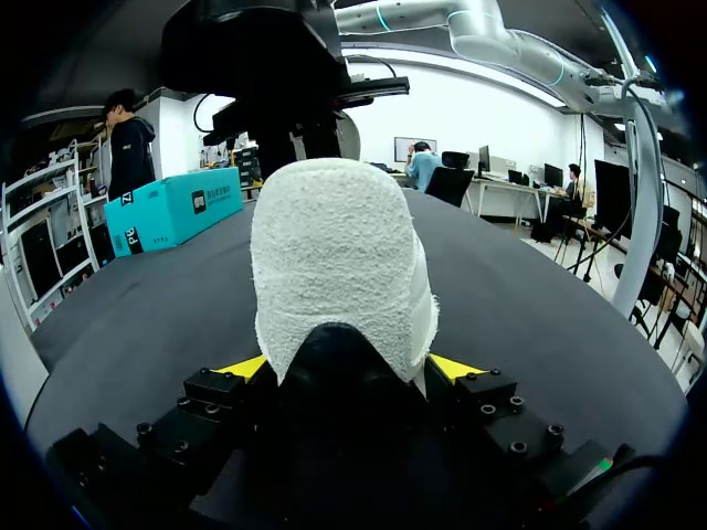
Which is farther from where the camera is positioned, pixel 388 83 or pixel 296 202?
pixel 388 83

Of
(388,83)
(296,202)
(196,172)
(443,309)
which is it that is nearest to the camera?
(296,202)

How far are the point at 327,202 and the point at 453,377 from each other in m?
0.080

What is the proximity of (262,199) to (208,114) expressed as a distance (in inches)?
161.73

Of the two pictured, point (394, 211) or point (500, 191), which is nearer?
point (394, 211)

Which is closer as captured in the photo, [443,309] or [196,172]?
[443,309]

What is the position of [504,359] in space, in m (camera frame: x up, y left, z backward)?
(-0.060, -0.104, -0.126)

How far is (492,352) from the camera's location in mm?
134

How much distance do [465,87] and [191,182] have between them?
152.68 inches

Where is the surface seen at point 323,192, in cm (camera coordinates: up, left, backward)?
(2.4, 0.9, -7.0)

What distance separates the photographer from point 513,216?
3.280 meters

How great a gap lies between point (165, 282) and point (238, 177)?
57.1cm

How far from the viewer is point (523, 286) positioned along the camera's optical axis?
8.13 inches

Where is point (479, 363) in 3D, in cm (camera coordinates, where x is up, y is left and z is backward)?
(-6.1, -8.4, -12.7)

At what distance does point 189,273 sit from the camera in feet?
0.901

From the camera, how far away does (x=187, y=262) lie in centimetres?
31.6

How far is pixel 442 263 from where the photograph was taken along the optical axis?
10.50 inches

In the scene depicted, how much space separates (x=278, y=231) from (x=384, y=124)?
10.994 feet

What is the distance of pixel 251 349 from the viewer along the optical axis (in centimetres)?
15.1

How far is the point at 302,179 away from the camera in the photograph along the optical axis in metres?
0.070

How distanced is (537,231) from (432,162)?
79.96 inches

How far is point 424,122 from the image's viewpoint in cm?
269.5

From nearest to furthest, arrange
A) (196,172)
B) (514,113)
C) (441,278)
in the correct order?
1. (441,278)
2. (196,172)
3. (514,113)
